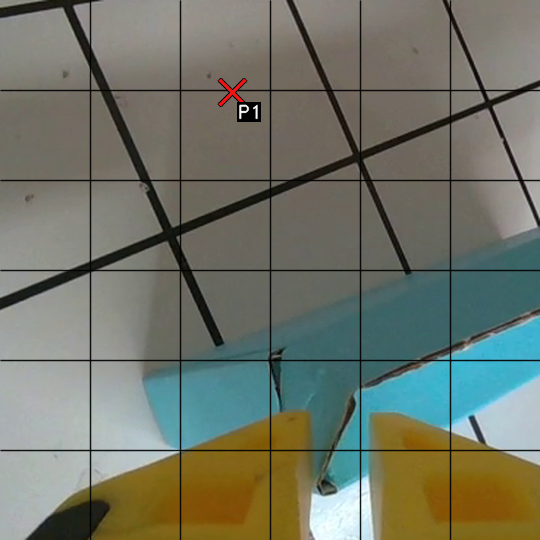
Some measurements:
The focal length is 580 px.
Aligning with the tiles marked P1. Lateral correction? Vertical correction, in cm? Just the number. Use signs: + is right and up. (-4.6, 1.2)
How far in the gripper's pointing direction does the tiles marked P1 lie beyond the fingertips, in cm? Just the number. 18.6
